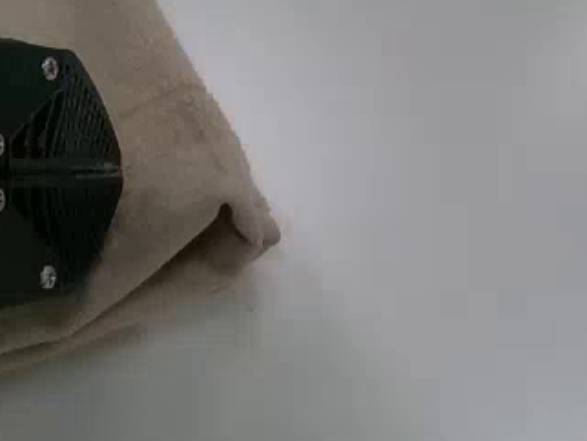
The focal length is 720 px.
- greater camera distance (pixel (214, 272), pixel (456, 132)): pixel (456, 132)
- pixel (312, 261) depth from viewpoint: 9.7 in
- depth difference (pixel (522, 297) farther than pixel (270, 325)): 1.3 in
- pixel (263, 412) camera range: 8.0 in
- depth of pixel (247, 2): 13.9 in
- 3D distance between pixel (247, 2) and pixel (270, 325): 7.6 in
